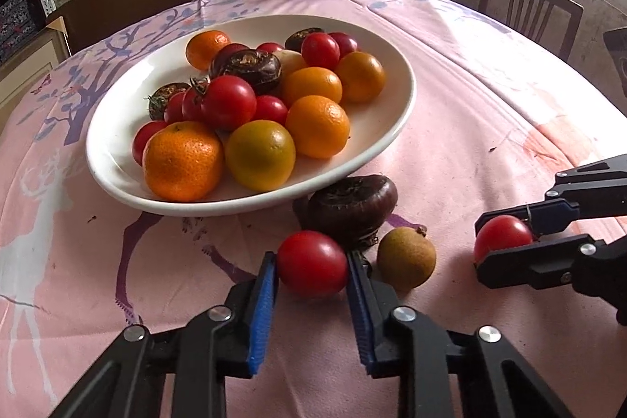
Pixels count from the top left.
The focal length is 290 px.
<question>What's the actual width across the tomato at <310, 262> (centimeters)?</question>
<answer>2.9 cm</answer>
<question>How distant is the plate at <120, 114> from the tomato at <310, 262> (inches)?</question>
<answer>8.2 in</answer>
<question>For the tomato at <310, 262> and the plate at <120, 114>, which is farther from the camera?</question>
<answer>the plate</answer>
